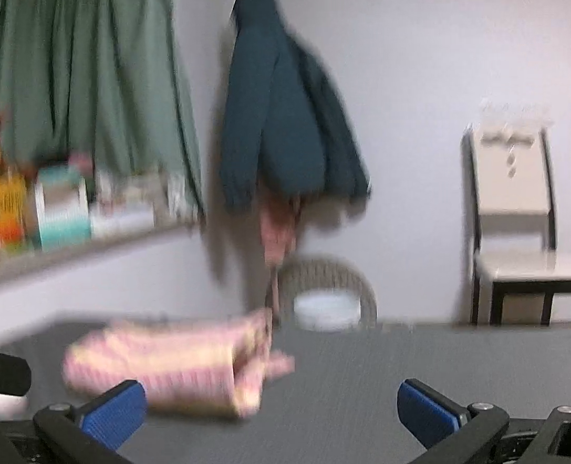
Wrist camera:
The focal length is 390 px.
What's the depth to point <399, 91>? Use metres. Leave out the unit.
1.495
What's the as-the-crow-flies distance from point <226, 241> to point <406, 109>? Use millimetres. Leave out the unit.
927
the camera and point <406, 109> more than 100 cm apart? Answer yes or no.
Yes
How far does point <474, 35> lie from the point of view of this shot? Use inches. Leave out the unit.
54.0
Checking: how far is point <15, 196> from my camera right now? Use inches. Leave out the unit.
38.2
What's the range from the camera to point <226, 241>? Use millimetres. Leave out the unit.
1633
